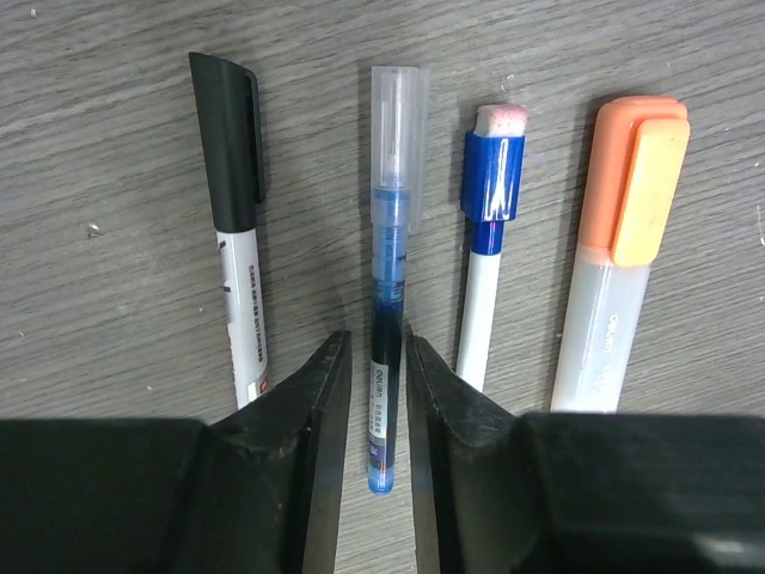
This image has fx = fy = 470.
Prompt: fingertips to the blue pen located at column 399, row 89, forward component along the gripper's axis only?
Response: Approx. 0.031 m.

Prompt: How far should you strafe to line up with the blue pen located at column 399, row 89?
Response: 0.006 m to the right.

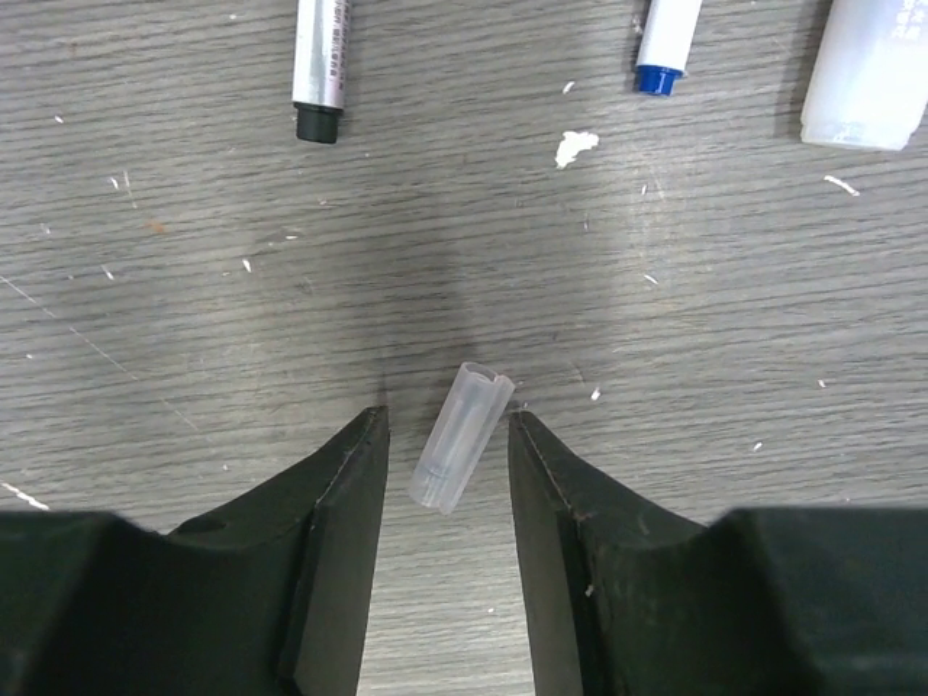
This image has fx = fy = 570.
Prompt: fingertips to the blue-and-white pen located at column 661, row 57, forward component along the gripper's axis only?
Response: Approx. 0.040 m.

Prompt: How far should you strafe to line up with the blue-and-white pen located at column 661, row 57?
Response: 0.045 m to the right.

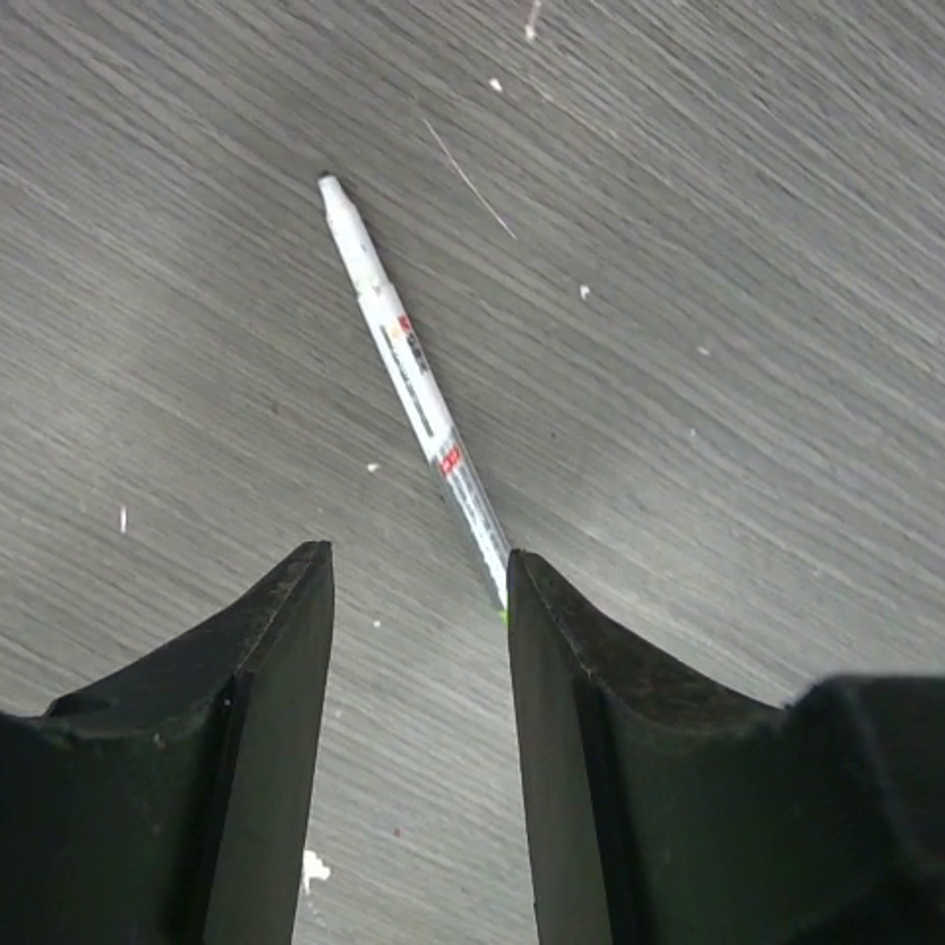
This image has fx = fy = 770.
Prompt: fingertips to the white pen located at column 390, row 325, forward component along the gripper's axis only?
Response: Approx. 0.071 m.

Prompt: How far should you strafe to line up with the white pen located at column 390, row 325?
Response: 0.007 m to the left.

